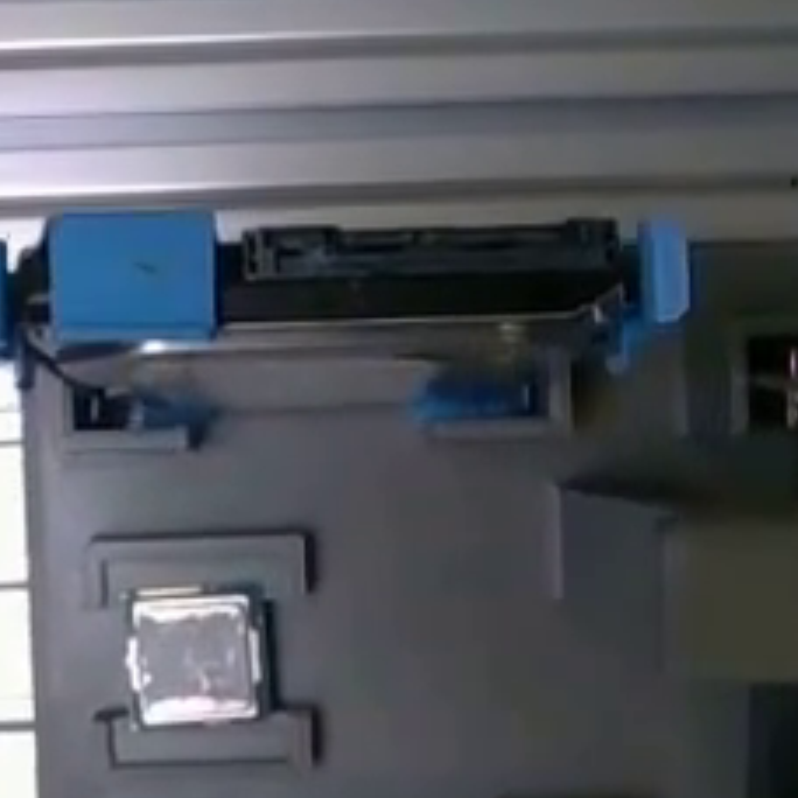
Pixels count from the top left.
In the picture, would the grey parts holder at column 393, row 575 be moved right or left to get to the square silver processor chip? left
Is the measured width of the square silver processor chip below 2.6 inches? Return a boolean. true
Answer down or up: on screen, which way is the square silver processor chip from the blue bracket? down
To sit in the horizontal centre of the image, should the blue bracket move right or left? right
